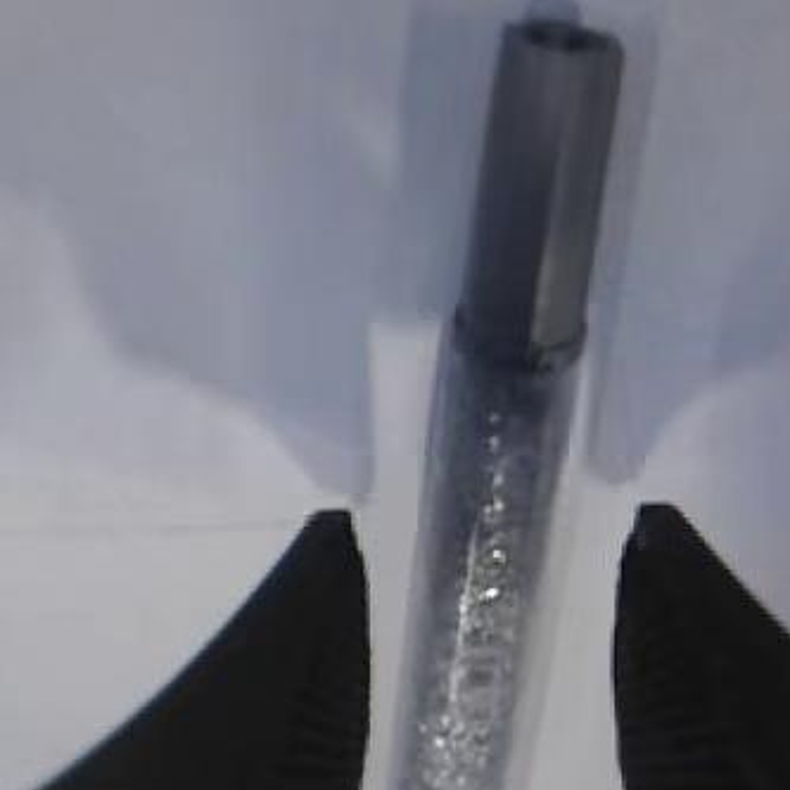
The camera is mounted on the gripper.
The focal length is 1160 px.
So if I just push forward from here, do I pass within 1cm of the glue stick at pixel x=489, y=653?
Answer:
No.
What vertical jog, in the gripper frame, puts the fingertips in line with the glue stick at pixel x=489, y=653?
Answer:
2.2cm down.
